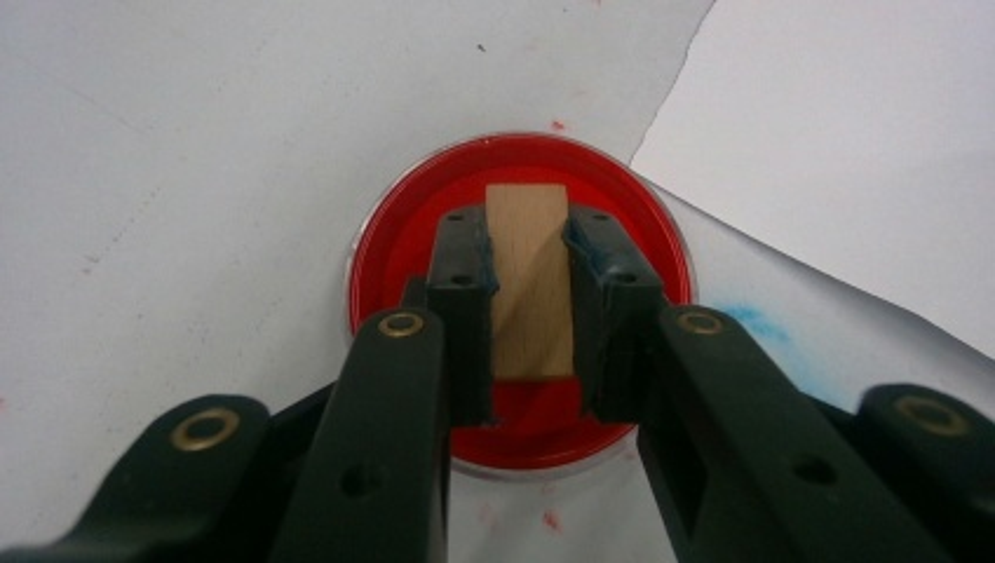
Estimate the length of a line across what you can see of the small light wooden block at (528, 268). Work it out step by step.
Actual size ≈ 3.8 cm
Endpoints: (525, 185), (533, 378)
Size in the image = √((533 - 525)² + (378 - 185)²) = 193 px
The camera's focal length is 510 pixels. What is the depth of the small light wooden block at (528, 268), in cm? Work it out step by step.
Distance from the camera = focal length · actual size / size in the image = 510 · 3.8 / 193 = 10.0 cm
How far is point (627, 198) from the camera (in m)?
0.119
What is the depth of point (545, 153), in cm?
12.2
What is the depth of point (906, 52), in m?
0.141
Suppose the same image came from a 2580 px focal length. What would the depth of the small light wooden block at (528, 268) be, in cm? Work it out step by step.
Distance from the camera = focal length · actual size / size in the image = 2580 · 3.8 / 193 = 50.8 cm
